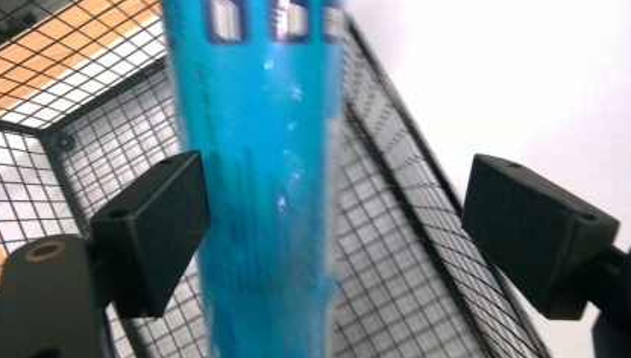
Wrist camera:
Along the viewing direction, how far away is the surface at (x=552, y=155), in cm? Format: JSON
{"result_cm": 21.1}
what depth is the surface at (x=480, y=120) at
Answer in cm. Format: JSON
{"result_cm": 21.6}
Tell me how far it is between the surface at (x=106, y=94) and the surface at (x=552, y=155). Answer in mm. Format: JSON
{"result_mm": 310}
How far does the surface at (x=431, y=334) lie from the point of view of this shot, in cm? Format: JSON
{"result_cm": 20.8}
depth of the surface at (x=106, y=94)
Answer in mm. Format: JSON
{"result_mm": 238}
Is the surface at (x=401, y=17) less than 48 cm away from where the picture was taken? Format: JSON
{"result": true}
